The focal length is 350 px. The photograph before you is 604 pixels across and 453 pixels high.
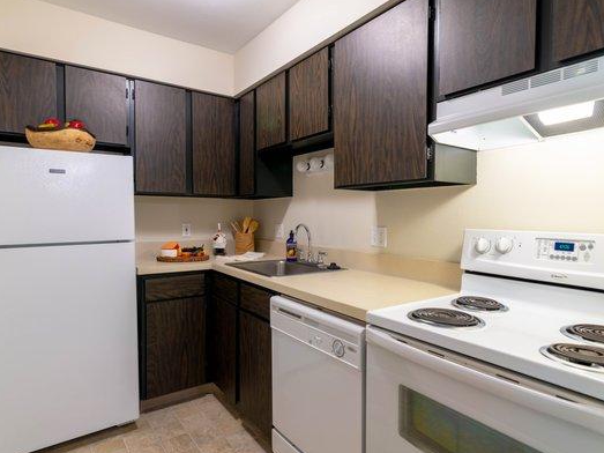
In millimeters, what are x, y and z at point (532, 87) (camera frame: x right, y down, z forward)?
(646, -389, 983)

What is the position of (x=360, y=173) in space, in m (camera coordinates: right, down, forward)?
(0.27, -0.24, 1.63)

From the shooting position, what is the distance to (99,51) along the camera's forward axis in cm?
230

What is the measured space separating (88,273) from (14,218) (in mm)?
416

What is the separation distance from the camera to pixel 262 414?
1.80 metres

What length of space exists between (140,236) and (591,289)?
104 inches

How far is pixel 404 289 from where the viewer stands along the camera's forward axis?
4.94ft

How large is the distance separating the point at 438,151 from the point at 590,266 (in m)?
0.61

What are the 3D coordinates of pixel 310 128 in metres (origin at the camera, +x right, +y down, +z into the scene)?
(0.05, -0.54, 1.96)

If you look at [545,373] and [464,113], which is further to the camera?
[464,113]

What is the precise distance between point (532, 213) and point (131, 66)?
2.53m

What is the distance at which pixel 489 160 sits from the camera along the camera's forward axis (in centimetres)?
144

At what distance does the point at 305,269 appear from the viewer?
2.20 meters

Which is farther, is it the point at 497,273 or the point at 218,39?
the point at 218,39

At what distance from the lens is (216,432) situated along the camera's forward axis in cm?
202

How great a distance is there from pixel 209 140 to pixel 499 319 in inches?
87.7

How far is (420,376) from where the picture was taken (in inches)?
38.3

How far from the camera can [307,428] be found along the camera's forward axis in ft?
4.73

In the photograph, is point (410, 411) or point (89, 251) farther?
point (89, 251)

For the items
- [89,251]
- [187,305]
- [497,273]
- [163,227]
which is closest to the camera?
[497,273]

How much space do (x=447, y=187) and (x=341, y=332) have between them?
0.83 m

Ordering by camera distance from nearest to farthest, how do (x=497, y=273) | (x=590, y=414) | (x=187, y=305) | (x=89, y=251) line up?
1. (x=590, y=414)
2. (x=497, y=273)
3. (x=89, y=251)
4. (x=187, y=305)

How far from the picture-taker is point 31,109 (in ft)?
6.76
